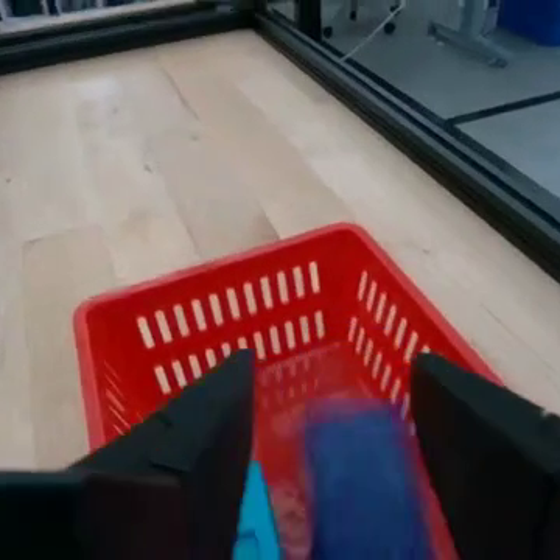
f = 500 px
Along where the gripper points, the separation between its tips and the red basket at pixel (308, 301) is 9.8cm.
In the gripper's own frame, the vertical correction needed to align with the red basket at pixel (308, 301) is 2.5cm down.
